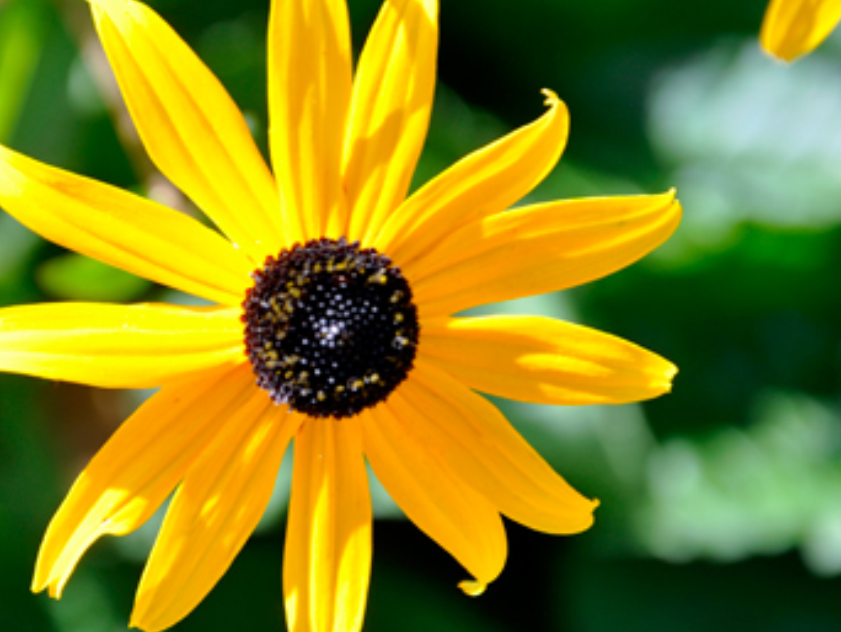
Input: Please verify whether the lens is less than 30 cm from the yellow petal fragment at (x=308, y=82). Return a boolean.
Output: True
Input: How far back from the lens is the yellow flower at (x=313, y=313)? In cm, please.
Output: 18.9
Input: How far is the yellow flower at (x=313, y=313) located from the yellow petal fragment at (x=308, y=82)? In cm, please.
Output: 2.4
